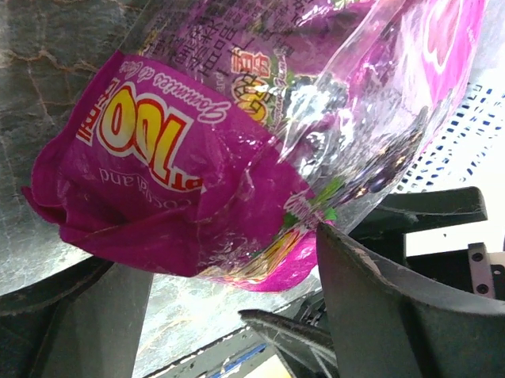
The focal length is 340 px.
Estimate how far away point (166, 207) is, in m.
0.08
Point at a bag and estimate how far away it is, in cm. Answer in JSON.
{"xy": [254, 124], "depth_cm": 8.2}
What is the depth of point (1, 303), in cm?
7.1
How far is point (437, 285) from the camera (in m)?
0.08
